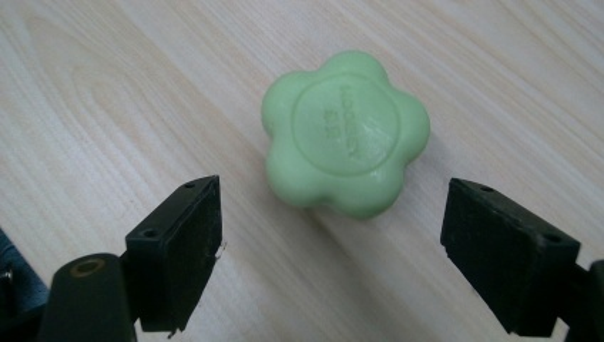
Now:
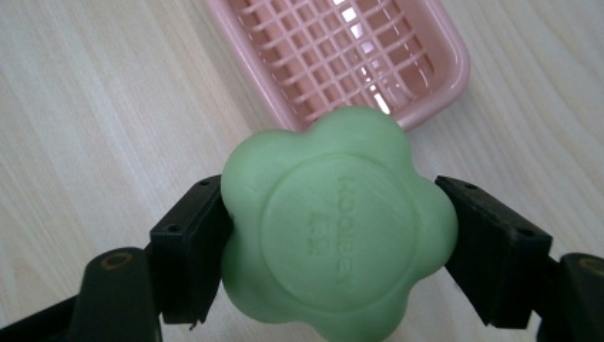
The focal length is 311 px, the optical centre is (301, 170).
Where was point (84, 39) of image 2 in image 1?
out of view
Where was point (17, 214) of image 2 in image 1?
out of view
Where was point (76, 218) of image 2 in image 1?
out of view
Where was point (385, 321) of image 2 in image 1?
moved
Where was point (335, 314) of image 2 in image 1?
moved
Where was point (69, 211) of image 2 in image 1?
out of view
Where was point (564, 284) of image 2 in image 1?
on the gripper
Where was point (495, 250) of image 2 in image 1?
on the gripper
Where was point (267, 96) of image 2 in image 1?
out of view
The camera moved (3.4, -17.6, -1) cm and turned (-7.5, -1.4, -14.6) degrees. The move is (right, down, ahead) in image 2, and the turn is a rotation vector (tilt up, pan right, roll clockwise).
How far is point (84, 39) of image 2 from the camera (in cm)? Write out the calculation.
Same point in image 1: out of view, so can't triangulate
Estimated depth ≈ 15.9 cm
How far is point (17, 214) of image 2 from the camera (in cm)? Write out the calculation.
Same point in image 1: out of view, so can't triangulate
Estimated depth ≈ 15.6 cm
